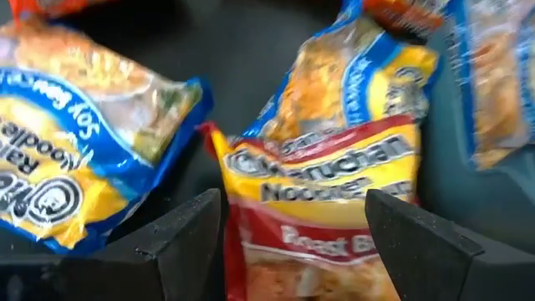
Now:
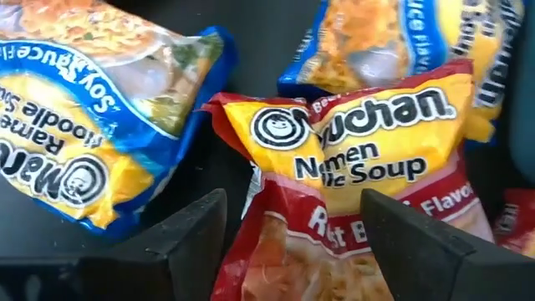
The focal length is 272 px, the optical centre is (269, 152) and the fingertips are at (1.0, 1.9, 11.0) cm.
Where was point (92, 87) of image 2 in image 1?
[79, 115]
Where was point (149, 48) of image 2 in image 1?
[137, 89]
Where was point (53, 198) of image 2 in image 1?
[18, 217]
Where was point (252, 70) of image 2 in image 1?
[221, 120]
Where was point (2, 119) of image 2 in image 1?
out of view
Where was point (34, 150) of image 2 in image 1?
[5, 168]
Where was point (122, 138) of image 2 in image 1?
[101, 163]
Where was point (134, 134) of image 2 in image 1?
[113, 160]
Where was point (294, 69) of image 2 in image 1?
[257, 126]
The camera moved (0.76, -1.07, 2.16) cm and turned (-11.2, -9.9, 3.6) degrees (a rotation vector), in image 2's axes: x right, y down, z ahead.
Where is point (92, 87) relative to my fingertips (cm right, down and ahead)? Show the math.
In image 1: (79, 115)
Lens distortion: small
Corrected for the turn = (79, 115) rotated by (11.2, 9.9, -3.6) degrees = (133, 75)
Shift in x = 133 - 92 = 41 px
Pixels from centre = 133 - 269 = -136 px
Depth = (focal length · move right - pixels from centre · move ahead) / shift = (272 · 0.76 - (-136) · 2.16) / 41 = (206.72 - (-293.76)) / 41 = 500.48 / 41 = 12.2 cm
Right of the camera ≈ -8.1 cm
Down from the camera ≈ -3.0 cm
Offset = (right, down, depth) - fingertips = (-8.1, -3.0, 12.2) - (1.0, 1.9, 11.0) = (-9.1, -4.9, 1.2) cm
Between the fingers? no
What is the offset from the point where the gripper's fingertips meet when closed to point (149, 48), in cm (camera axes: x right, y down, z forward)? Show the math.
In image 1: (137, 89)
Lens distortion: small
Corrected for the turn = (137, 89) rotated by (11.2, 9.9, -3.6) degrees = (180, 43)
Shift in x = 180 - 149 = 31 px
Pixels from centre = 180 - 269 = -89 px
Depth = (focal length · move right - pixels from centre · move ahead) / shift = (272 · 0.76 - (-89) · 2.16) / 31 = (206.72 - (-192.24)) / 31 = 398.96 / 31 = 12.9 cm
Right of the camera = (x - centre x) · depth / focal length = (149 - 269) · 12.9 / 272 = -5.7 cm
Down from the camera = (y - centre y) · depth / focal length = (48 - 152) · 12.9 / 272 = -4.9 cm
Offset = (right, down, depth) - fingertips = (-5.7, -4.9, 12.9) - (1.0, 1.9, 11.0) = (-6.7, -6.8, 1.9) cm
Between the fingers? no
